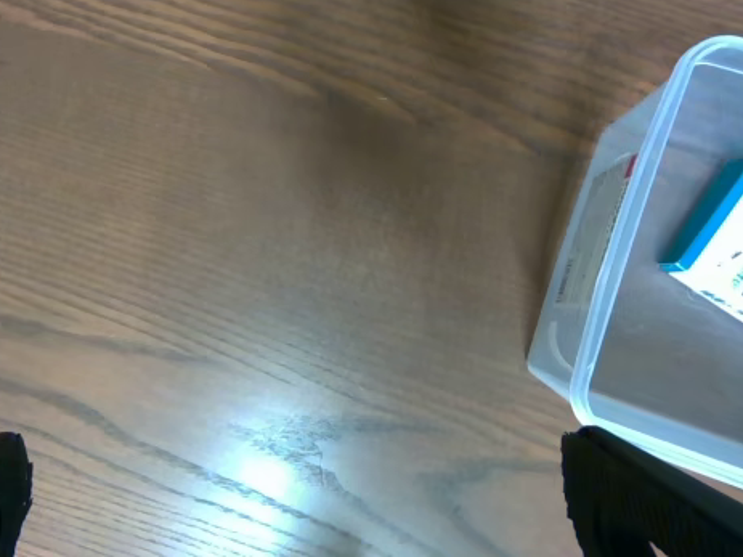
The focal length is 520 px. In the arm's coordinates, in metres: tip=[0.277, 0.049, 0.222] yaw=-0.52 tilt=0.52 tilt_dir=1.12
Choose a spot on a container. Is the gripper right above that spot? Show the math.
Container: at (668, 374)
Spot straight below the gripper: (326, 344)
Offset right in the picture ≈ 0.209 m
Offset up in the picture ≈ -0.015 m
Picture right, in the arm's axes = (cos(yaw), sin(yaw)) = (cos(-0.52), sin(-0.52)) = (0.868, -0.497)
Picture up, in the arm's axes = (-sin(yaw), cos(yaw)) = (0.497, 0.868)
Move = offset right × picture right + offset up × picture up = 0.209 × (0.868, -0.497) + (-0.015) × (0.497, 0.868) = (0.174, -0.117) m
Target = tip + move = (0.277, 0.049) + (0.174, -0.117) = (0.451, -0.068) m
Length of the move = √(0.174² + (-0.117)²) = 0.210 m
Lined up (within 0.02 m)? 0.210 ≥ 0.02, so no
